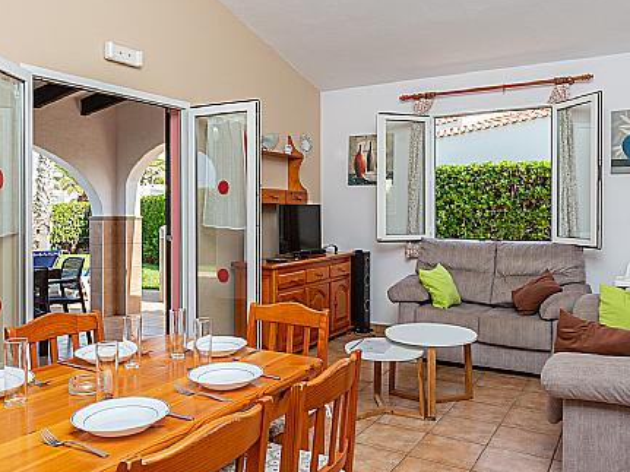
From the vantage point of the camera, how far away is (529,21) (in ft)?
15.8

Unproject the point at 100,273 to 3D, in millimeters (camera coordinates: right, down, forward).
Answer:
(-2761, 491, 7807)

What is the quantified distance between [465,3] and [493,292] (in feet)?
8.06

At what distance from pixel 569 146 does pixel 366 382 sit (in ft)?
8.89

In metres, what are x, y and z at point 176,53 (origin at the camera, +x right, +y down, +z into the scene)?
(-1.09, -1.44, 4.77)

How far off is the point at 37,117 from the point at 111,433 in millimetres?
6504

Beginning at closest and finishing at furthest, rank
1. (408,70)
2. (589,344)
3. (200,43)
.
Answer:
1. (589,344)
2. (200,43)
3. (408,70)

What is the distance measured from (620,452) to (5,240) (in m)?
3.28

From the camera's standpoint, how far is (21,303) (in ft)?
11.6

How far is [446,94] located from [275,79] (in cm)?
172

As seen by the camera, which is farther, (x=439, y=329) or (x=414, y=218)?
(x=414, y=218)

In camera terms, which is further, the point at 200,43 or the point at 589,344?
the point at 200,43

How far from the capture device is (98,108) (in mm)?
7402

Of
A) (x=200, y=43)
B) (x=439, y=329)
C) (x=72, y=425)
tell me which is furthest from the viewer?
(x=200, y=43)

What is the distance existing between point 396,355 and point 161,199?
725cm

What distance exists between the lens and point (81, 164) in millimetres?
7451

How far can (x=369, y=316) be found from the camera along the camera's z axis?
6.36 meters

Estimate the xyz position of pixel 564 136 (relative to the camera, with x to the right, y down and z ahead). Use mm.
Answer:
(2210, -877, 5193)

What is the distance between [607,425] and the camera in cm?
254

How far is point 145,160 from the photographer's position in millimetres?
7736

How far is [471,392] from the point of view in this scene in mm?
4153

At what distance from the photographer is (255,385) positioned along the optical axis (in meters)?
1.97
